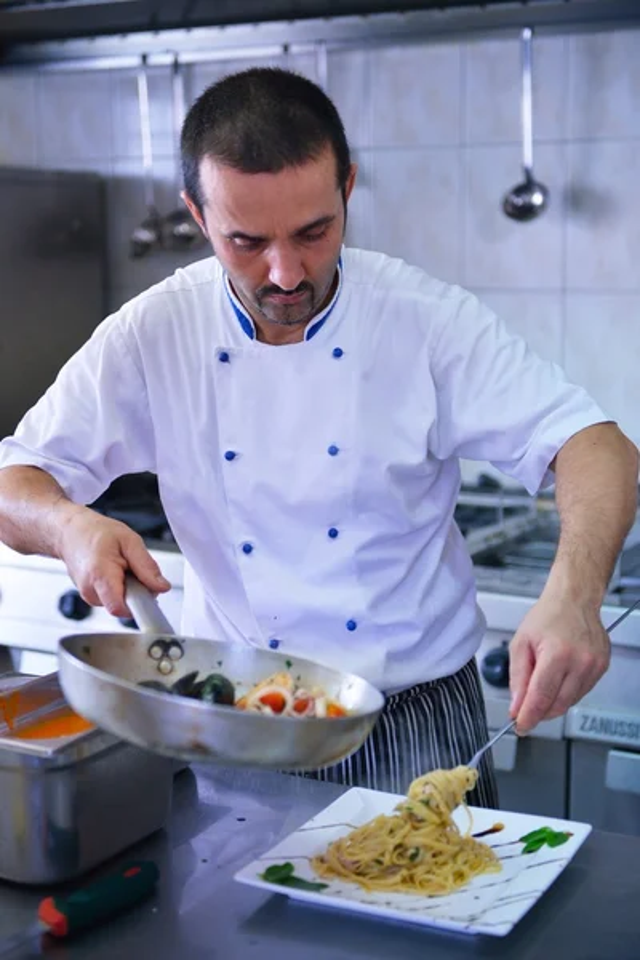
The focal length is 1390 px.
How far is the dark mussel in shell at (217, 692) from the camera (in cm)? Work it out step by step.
Edge pixels: (200, 691), (234, 691)
Real size ≈ 3.4 cm
Apparent size = 234 - 200 = 34 px
Distance from the camera = focal length · real size / apparent size = 1390 · 3.4 / 34 = 139.0 cm
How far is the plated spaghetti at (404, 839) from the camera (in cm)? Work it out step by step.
Edge pixels: (311, 862), (475, 781)
Real size ≈ 19.3 cm
Apparent size = √((475 - 311)² + (862 - 781)²) = 183 px
Distance from the camera = focal length · real size / apparent size = 1390 · 19.3 / 183 = 146.6 cm
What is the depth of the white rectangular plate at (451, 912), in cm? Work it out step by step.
Edge pixels: (235, 878), (588, 825)
Real size ≈ 36.7 cm
Apparent size = √((588 - 235)² + (878 - 825)²) = 357 px
Distance from the camera = focal length · real size / apparent size = 1390 · 36.7 / 357 = 142.9 cm
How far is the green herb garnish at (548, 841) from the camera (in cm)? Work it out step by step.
Edge pixels: (521, 844), (569, 832)
Real size ≈ 5.4 cm
Apparent size = √((569 - 521)² + (844 - 832)²) = 49 px
Distance from the camera = focal length · real size / apparent size = 1390 · 5.4 / 49 = 153.2 cm
